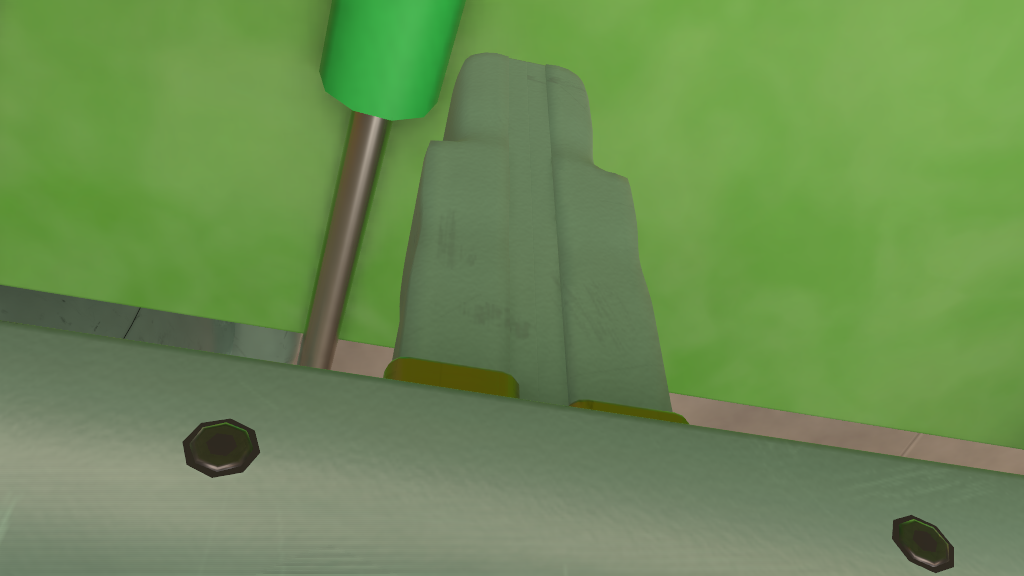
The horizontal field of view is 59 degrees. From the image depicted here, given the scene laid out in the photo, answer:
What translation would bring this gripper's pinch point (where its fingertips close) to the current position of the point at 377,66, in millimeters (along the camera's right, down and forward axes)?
(-29, -19, 45)

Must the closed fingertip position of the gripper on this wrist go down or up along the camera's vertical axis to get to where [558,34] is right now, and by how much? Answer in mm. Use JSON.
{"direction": "up", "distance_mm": 28}

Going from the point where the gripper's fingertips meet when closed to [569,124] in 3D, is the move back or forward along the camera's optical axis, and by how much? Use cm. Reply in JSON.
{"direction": "back", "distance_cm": 2.0}

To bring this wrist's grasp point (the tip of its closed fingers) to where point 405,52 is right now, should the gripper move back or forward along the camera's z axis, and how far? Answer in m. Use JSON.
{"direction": "forward", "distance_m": 0.043}

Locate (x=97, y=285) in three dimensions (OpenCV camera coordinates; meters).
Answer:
(-0.115, -0.001, 0.252)

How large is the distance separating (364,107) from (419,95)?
1.3 cm

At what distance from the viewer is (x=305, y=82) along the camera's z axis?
0.212 metres

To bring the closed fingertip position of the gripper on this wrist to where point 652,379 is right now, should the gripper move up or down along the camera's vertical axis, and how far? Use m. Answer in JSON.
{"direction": "down", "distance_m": 0.038}

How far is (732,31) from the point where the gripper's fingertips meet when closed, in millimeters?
79

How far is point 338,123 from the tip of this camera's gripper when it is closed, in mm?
82

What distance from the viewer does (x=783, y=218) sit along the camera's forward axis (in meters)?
0.238

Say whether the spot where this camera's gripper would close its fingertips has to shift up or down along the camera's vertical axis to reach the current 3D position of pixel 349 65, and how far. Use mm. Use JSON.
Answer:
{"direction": "up", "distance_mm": 19}

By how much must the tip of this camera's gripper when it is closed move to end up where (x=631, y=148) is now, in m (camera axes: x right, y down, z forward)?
(0.029, -0.006, 0.074)

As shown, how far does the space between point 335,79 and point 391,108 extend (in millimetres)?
14

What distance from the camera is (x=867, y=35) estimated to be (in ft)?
0.673

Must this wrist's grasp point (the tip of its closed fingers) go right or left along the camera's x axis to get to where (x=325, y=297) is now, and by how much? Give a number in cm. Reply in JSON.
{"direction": "left", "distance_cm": 5.1}

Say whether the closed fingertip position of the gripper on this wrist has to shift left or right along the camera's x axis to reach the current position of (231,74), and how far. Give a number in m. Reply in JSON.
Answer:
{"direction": "left", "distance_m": 0.065}

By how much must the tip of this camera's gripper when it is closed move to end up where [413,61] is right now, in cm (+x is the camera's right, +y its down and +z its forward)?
(-2.1, -2.0, 4.5)

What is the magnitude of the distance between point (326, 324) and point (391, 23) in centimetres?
9.7

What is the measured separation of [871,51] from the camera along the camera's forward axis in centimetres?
20.8
